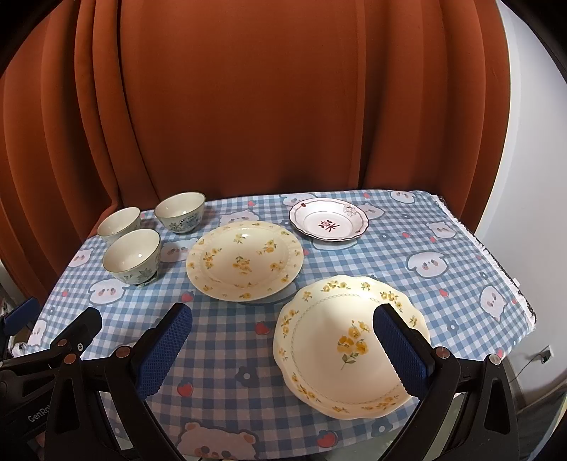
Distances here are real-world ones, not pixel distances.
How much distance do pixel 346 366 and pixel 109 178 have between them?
682 mm

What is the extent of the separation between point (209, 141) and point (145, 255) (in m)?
0.313

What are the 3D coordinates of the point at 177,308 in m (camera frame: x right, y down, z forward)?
(-0.051, 0.031, 0.094)

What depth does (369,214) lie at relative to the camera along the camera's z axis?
0.538 m

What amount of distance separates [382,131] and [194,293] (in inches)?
24.24

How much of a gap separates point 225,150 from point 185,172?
0.415 ft

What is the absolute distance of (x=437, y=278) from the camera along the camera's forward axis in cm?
35.0

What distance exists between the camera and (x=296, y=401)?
208mm

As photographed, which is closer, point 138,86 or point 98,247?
point 138,86

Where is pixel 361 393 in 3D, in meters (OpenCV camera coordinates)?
(0.095, 0.179, 0.202)

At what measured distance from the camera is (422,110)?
0.458 m

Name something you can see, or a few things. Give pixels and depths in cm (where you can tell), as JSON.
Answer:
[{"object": "white plate", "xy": [328, 223], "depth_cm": 48.8}, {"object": "large round yellow-flower plate", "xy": [244, 260], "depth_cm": 39.6}, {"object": "scalloped yellow-flower plate", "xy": [349, 346], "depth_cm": 25.9}, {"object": "white wall", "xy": [531, 160]}]

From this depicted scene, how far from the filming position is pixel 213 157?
1.688ft

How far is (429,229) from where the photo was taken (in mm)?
482

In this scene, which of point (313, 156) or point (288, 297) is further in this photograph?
point (313, 156)

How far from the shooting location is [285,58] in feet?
1.191

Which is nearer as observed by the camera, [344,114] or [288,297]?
[288,297]

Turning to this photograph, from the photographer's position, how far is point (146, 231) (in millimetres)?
366
